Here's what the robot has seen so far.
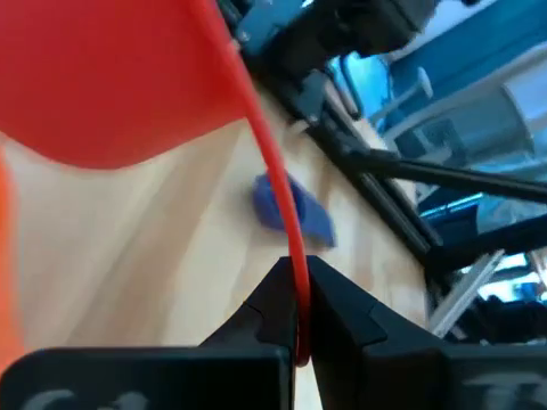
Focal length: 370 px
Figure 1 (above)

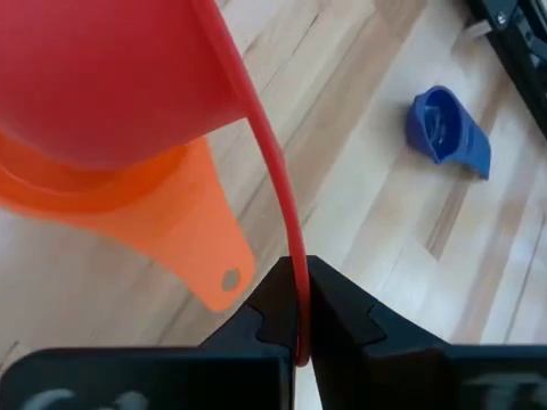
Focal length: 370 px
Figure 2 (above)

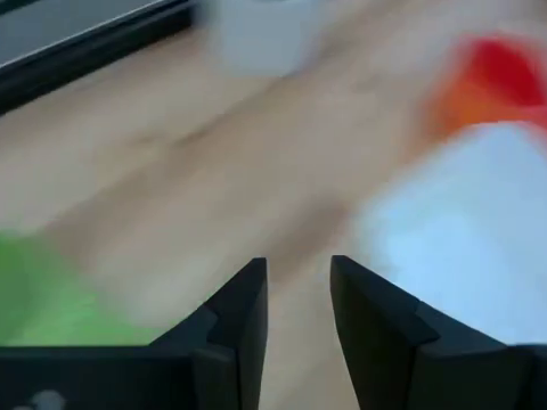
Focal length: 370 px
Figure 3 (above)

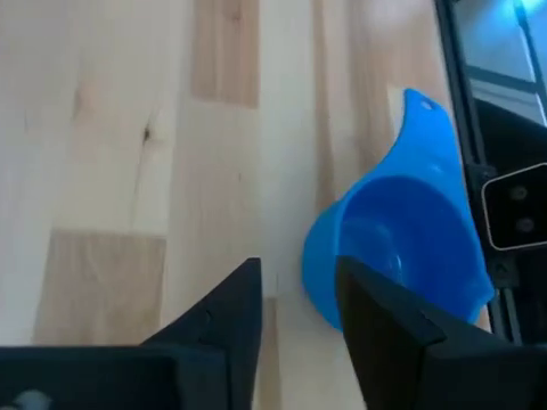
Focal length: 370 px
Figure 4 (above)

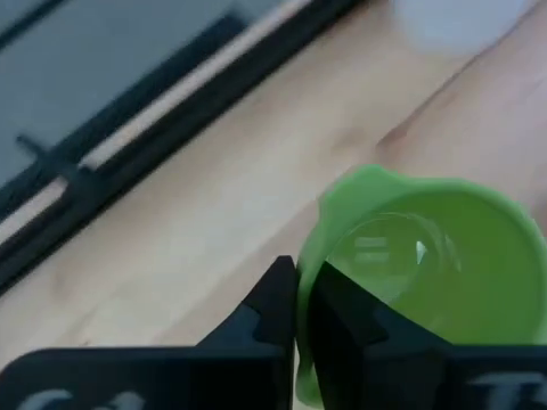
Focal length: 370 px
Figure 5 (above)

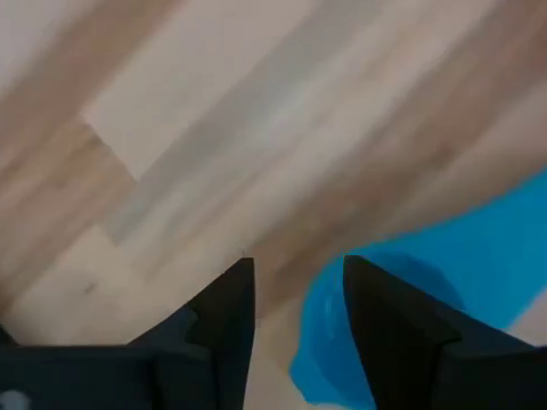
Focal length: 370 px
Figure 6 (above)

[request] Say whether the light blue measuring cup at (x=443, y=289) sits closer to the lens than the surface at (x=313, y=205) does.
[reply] Yes.
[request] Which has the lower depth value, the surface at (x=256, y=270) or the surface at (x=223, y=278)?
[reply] surface at (x=223, y=278)
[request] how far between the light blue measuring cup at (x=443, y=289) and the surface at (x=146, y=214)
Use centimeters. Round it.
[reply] 12
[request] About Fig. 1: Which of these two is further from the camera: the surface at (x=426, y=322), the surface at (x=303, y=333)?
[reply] surface at (x=426, y=322)
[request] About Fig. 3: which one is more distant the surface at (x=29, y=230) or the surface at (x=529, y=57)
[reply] surface at (x=529, y=57)
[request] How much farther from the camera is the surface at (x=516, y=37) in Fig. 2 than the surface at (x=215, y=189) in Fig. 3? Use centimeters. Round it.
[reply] 11
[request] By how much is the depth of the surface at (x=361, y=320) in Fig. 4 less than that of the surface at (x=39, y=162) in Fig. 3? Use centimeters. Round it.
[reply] 16
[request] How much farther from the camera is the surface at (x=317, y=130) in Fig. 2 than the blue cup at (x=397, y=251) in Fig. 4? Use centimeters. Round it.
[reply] 5
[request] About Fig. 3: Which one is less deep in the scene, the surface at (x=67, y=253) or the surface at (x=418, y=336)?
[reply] surface at (x=418, y=336)
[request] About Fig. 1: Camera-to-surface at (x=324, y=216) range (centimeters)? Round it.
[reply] 37
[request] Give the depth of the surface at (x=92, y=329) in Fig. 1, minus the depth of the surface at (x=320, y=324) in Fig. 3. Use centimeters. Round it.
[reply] -5
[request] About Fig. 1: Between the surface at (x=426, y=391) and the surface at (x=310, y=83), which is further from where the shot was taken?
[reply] surface at (x=310, y=83)
